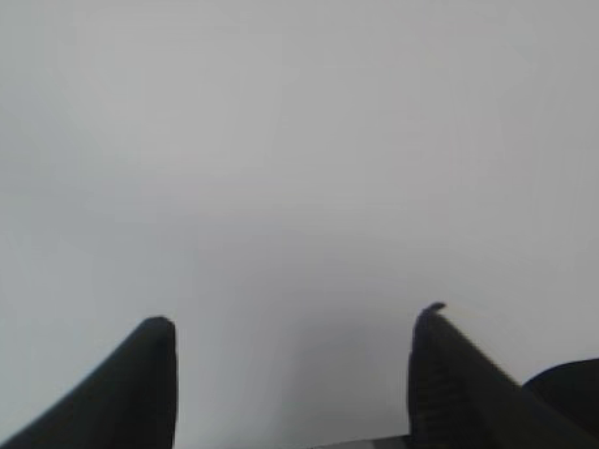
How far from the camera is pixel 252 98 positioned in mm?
316

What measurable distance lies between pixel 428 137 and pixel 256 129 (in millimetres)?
87

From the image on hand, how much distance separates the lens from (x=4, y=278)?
12.40 inches

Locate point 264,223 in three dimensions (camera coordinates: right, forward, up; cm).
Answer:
(-1.8, 32.2, 0.0)

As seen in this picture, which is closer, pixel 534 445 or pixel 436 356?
pixel 534 445

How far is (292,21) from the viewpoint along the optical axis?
12.36 inches

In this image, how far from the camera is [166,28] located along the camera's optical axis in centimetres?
31.0

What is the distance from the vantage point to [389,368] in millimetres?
333

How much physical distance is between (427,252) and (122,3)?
0.195 metres

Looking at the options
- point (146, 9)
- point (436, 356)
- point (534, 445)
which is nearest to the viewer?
point (534, 445)

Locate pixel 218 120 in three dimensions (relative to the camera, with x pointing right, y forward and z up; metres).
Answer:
(-0.040, 0.315, 0.052)

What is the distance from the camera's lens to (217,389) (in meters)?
0.327

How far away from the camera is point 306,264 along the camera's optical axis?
0.325m

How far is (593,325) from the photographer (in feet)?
1.111

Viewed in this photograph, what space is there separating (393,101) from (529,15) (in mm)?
81

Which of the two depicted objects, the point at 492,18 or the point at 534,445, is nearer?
the point at 534,445

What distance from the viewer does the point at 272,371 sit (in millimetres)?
329

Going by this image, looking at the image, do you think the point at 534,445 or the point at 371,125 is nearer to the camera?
the point at 534,445

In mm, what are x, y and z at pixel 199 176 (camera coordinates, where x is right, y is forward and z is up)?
(-50, 317, 24)

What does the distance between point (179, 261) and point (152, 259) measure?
14 mm

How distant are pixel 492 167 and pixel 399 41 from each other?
0.079 metres

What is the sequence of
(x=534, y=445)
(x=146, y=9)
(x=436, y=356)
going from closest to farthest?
(x=534, y=445), (x=436, y=356), (x=146, y=9)

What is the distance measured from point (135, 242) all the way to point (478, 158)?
0.177 m
